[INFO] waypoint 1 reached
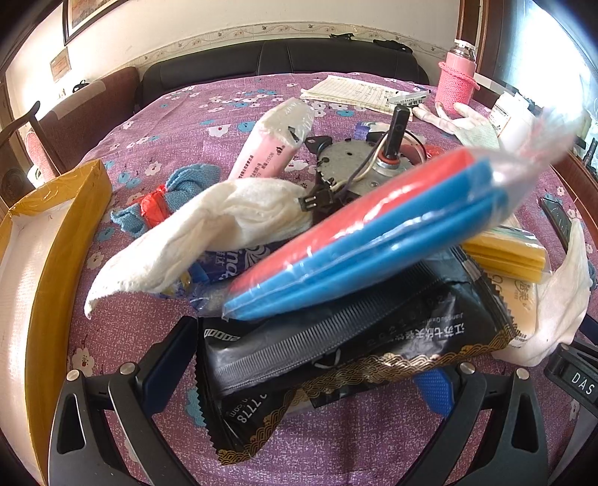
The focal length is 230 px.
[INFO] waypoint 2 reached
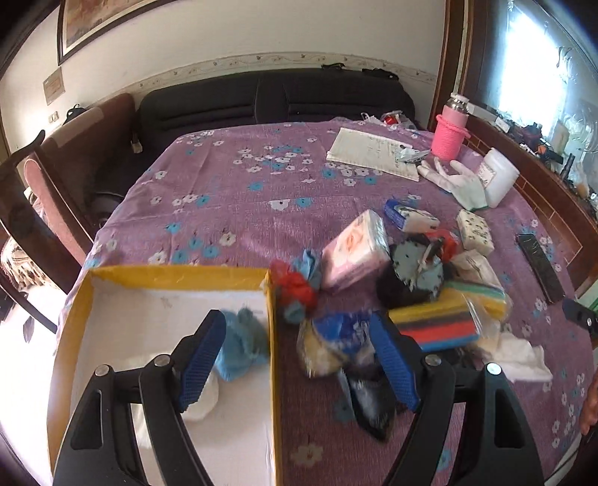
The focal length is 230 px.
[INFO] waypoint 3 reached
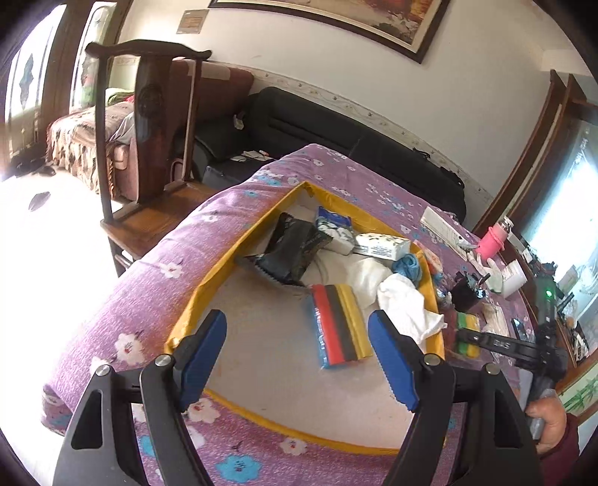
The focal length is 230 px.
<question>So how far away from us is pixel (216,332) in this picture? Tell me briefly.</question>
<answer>Around 0.094 m.</answer>
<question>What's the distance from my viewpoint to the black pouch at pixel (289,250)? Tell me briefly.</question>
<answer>That's 0.213 m.</answer>
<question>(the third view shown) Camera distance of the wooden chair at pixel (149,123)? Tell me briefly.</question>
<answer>Roughly 0.491 m.</answer>
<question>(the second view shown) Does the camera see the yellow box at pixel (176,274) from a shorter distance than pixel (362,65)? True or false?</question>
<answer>true</answer>
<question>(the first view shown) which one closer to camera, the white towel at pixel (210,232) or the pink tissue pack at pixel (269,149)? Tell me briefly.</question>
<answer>The white towel is closest.</answer>
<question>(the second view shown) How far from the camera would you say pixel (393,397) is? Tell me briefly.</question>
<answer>I'd estimate 0.137 m.</answer>
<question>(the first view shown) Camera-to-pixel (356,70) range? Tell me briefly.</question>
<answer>The camera is 1.005 m from pixel (356,70).</answer>
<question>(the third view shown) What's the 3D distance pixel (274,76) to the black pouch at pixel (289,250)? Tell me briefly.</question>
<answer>Around 1.896 m.</answer>
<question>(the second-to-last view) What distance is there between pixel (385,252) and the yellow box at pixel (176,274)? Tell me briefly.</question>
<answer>Around 0.199 m.</answer>
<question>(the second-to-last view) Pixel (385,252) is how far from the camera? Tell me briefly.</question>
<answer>Roughly 0.186 m.</answer>
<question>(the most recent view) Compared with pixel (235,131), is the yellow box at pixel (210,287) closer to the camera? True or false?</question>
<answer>true</answer>
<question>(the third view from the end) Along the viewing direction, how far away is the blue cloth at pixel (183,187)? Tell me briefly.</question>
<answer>0.134 m from the camera.</answer>
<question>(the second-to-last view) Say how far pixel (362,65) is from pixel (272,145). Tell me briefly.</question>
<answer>It's about 1.392 m.</answer>
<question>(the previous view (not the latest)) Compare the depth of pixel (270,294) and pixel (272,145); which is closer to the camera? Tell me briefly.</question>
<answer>Pixel (270,294) is closer.</answer>
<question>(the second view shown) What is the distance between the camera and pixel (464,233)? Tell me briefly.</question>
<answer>Close to 0.285 m.</answer>
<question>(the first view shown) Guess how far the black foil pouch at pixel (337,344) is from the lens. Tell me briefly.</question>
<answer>0.060 m or so.</answer>
